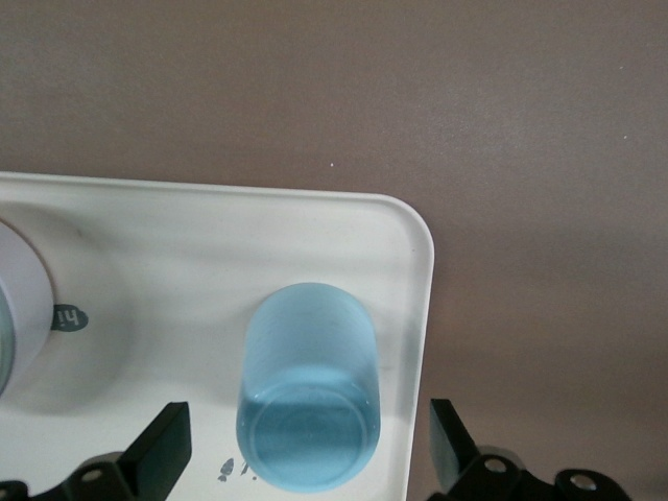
At what distance from the camera does the spot at column 450, row 380 appear, in inches? Answer: 9.8 inches.
Depth to the spot at column 336, row 443, please. I need it in inches. Answer: 5.7 inches.
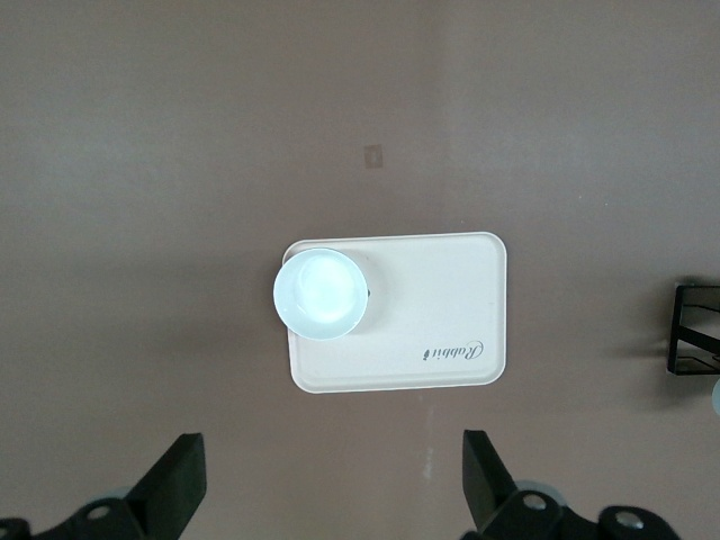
At what distance from the camera does the spot at column 176, row 70 appear, in inches? Answer: 22.0 inches.
Depth to the spot at column 702, row 376, please. I need it in inches. Answer: 25.1 inches.
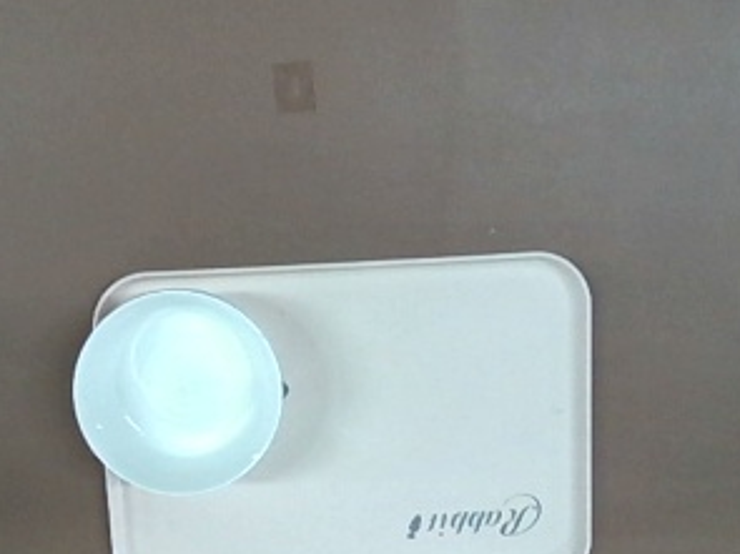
At what distance from the camera does the spot at column 467, row 58 appear, in inches? Answer: 23.6 inches.
Depth to the spot at column 520, row 424, please. I need it in inches. Answer: 24.5 inches.
